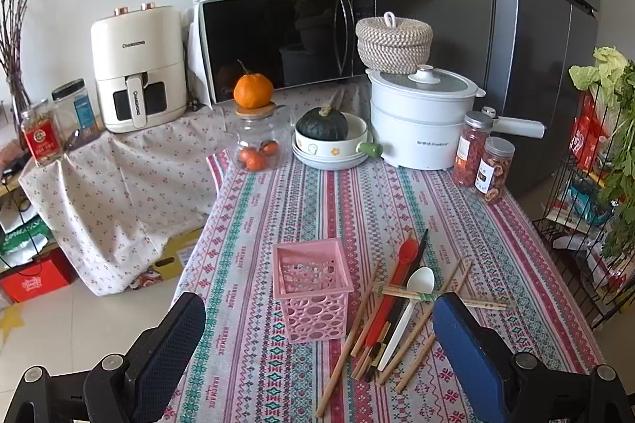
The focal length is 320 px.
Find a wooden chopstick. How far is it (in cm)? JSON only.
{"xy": [366, 295], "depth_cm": 41.1}
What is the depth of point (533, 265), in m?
0.424
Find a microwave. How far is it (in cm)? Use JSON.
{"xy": [294, 36], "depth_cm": 68.4}
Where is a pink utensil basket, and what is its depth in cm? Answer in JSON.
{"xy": [311, 277], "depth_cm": 38.7}
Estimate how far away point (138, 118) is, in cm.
60.0
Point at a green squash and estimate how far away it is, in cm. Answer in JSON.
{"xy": [325, 124], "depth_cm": 62.4}
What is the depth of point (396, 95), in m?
0.566
